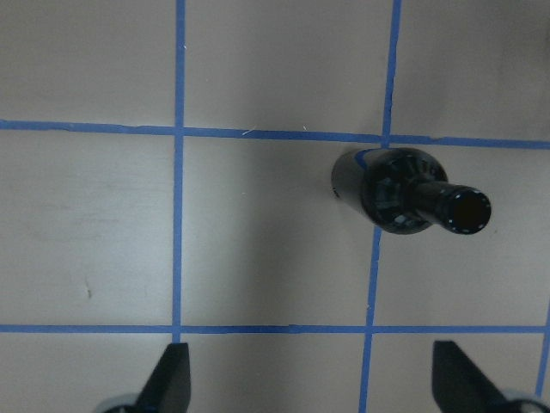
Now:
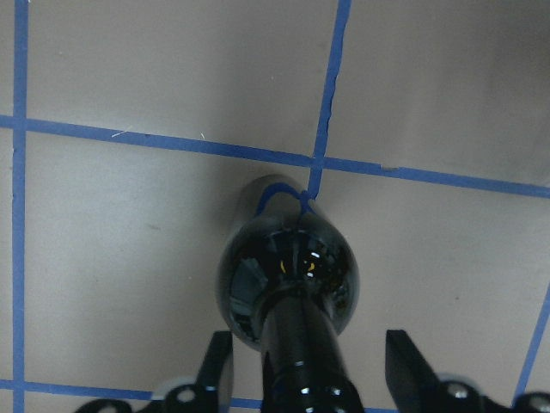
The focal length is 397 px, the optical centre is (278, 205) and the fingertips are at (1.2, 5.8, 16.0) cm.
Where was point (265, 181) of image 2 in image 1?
[351, 153]
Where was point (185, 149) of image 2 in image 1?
[293, 138]
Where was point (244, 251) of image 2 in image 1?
[376, 177]
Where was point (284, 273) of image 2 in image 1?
[407, 176]
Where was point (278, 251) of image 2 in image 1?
[399, 169]
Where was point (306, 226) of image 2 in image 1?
[410, 153]
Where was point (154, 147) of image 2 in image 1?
[271, 139]
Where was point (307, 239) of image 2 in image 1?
[414, 159]
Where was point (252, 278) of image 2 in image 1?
[387, 186]
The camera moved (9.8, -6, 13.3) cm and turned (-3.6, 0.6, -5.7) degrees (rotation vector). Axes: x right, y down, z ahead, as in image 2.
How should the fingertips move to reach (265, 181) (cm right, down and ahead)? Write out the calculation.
In image 1: (351, 153)
Lens distortion: small
Corrected for the turn = (351, 153) rotated by (3.6, -0.6, 5.7) degrees = (353, 135)
Disparity in x = 353 - 265 = 88 px
Pixels from centre = 353 - 278 = 75 px
Depth = (focal length * move right - pixels from centre * move ahead) / disparity = (397 * 9.8 - 75 * 13.3) / 88 = (3890.6 - 997.5) / 88 = 2893.1 / 88 = 32.9 cm
Right of the camera = (x - centre x) * depth / focal length = (265 - 278) * 32.9 / 397 = -1.1 cm
Down from the camera = (y - centre y) * depth / focal length = (181 - 205) * 32.9 / 397 = -2.0 cm
From the fingertips = (right, down, depth) - fingertips = (-1.1, -2.0, 32.9) - (1.2, 5.8, 16.0) = (-2.3, -7.8, 16.9) cm
If I closed now, would that point be between the fingertips? no
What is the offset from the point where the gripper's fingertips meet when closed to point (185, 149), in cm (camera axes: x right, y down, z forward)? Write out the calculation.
In image 1: (293, 138)
Lens distortion: small
Corrected for the turn = (293, 138) rotated by (3.6, -0.6, 5.7) degrees = (297, 114)
Disparity in x = 297 - 185 = 112 px
Pixels from centre = 297 - 278 = 19 px
Depth = (focal length * move right - pixels from centre * move ahead) / disparity = (397 * 9.8 - 19 * 13.3) / 112 = (3890.6 - 252.7) / 112 = 3637.9 / 112 = 32.5 cm
Right of the camera = (x - centre x) * depth / focal length = (185 - 278) * 32.5 / 397 = -7.6 cm
Down from the camera = (y - centre y) * depth / focal length = (149 - 205) * 32.5 / 397 = -4.6 cm
From the fingertips = (right, down, depth) - fingertips = (-7.6, -4.6, 32.5) - (1.2, 5.8, 16.0) = (-8.8, -10.4, 16.5) cm
If I closed now, would that point be between the fingertips? no
